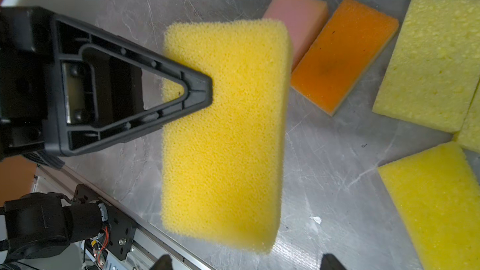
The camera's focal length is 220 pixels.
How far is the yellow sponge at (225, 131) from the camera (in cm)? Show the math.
Actual span ≈ 11.6 cm
Edges: (223, 244), (228, 22)
Span in pixels = √((228 - 223)² + (244 - 22)²) = 222 px
Depth = focal length × actual span / span in pixels = 220 × 11.6 / 222 = 11.5 cm
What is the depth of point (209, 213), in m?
0.129
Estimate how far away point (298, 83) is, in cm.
27.7
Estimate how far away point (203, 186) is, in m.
0.129
